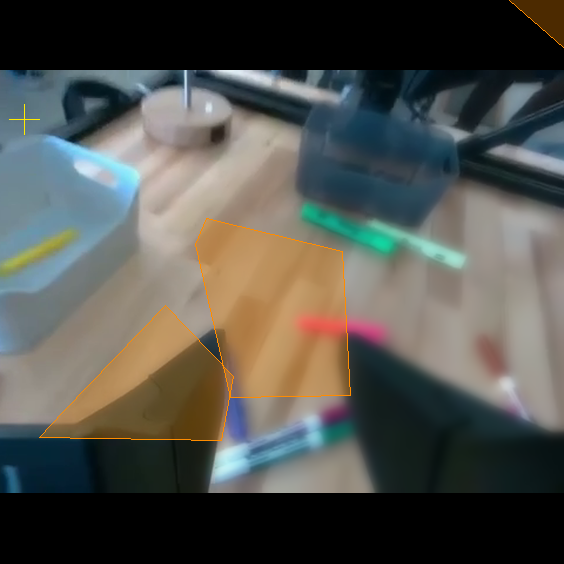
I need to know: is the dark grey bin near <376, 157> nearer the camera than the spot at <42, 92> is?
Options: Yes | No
Yes
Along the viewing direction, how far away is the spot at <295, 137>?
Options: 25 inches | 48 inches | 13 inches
25 inches
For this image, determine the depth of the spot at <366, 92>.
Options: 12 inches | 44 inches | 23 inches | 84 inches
23 inches
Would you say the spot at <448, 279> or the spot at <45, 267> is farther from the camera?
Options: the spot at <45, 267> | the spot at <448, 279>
the spot at <448, 279>
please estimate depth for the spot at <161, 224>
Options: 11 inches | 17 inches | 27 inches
17 inches
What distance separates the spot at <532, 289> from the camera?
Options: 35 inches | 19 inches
19 inches
